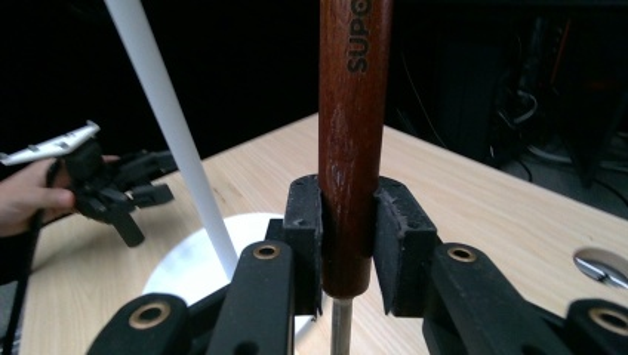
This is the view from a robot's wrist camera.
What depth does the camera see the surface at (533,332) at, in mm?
49 mm

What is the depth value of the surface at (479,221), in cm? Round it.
39 cm

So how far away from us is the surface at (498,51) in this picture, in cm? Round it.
115 cm

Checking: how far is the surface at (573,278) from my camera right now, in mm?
309 mm

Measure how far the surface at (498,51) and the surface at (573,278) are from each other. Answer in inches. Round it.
43 in

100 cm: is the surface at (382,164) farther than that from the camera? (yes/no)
no

